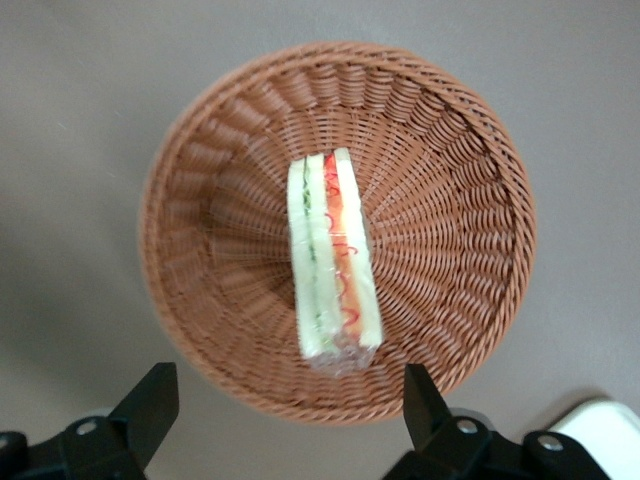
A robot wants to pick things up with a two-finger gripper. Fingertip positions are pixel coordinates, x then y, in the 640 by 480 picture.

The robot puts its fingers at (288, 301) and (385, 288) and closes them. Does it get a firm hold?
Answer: Yes

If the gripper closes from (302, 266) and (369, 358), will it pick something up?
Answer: No

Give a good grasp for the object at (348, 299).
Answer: [[274, 268], [388, 243]]

